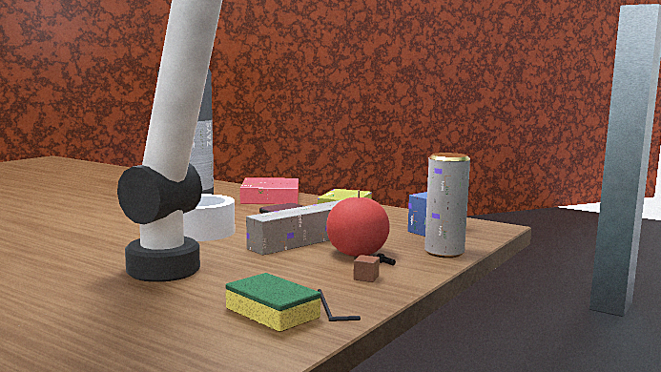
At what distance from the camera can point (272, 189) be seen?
1175 millimetres

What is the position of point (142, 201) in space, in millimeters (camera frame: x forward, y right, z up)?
(742, -214, -18)

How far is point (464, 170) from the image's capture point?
2.792ft

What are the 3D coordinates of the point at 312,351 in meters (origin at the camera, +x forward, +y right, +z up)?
(0.581, -0.016, -0.147)

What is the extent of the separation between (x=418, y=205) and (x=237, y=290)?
1.314 ft

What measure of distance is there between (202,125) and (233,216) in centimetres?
19.1

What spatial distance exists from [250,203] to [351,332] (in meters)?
0.587

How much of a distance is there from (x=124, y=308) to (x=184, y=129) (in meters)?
0.206

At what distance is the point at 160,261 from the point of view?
747 mm

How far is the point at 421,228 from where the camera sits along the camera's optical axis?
981 millimetres

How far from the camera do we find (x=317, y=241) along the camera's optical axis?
92.9 centimetres

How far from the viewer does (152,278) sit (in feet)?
2.460

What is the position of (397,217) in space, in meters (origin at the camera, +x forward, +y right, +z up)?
(1.099, 0.111, -0.052)

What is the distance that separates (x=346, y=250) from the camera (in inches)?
33.42

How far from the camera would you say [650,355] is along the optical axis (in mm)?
2602

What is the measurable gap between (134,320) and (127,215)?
0.158m

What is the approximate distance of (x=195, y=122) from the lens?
742 mm

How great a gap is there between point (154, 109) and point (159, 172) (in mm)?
71
